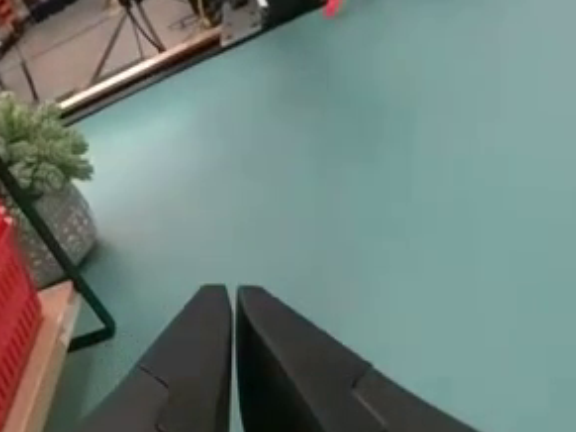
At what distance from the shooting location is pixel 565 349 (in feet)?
0.774

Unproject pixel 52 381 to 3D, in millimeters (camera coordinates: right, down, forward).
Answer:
(-122, 86, 319)

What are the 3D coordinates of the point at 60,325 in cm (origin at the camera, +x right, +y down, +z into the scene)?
(-12.5, 6.1, 33.9)

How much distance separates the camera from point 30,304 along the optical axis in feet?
1.131

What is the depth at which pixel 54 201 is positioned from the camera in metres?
0.441

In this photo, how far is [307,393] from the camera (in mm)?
70

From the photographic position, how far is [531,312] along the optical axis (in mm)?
252

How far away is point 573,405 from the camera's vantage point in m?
0.221

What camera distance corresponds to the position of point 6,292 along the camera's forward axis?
0.325 m

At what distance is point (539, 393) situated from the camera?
0.227 metres

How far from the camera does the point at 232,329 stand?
89 mm
